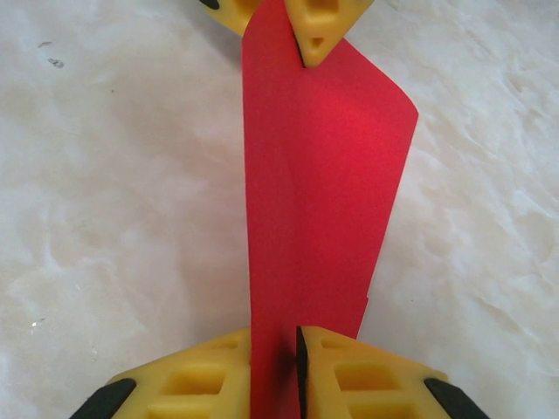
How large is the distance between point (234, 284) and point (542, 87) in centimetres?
22.3

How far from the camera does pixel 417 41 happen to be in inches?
7.57

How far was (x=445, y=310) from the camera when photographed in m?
0.13

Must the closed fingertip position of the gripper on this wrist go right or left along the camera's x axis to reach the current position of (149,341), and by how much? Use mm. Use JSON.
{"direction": "left", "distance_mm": 39}

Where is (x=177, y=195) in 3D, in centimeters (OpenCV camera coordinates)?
(-3.6, -0.6, 12.1)

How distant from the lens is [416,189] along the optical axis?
0.493 ft

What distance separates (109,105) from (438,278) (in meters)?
0.14

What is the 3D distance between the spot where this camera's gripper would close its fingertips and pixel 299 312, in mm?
18

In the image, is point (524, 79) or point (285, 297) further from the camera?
point (524, 79)

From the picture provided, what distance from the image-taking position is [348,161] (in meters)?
0.14

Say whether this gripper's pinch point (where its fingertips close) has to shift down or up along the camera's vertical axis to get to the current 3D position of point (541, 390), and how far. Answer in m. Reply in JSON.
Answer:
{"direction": "down", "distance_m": 0.032}

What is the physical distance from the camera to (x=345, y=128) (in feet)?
0.46

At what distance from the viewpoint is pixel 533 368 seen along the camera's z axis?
132mm

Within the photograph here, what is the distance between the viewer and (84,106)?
0.408 feet

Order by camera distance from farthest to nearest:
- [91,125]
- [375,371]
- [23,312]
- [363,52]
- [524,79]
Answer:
[524,79] > [363,52] > [91,125] > [23,312] > [375,371]

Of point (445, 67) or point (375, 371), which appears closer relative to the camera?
point (375, 371)

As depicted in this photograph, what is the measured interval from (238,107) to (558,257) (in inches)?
6.32

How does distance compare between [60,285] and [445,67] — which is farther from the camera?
[445,67]

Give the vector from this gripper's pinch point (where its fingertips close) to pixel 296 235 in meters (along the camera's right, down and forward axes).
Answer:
(0.005, -0.028, 0.022)

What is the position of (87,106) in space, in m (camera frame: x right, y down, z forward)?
(-0.070, -0.039, 0.125)

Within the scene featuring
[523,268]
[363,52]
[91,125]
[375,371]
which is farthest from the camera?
[363,52]

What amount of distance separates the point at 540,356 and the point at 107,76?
20.2 cm

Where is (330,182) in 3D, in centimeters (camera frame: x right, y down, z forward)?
(2.0, -1.2, 13.3)

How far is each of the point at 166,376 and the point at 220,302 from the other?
0.149 feet

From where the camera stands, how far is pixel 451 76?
0.19 meters

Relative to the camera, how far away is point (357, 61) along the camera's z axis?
161 millimetres

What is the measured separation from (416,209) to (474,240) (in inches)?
1.17
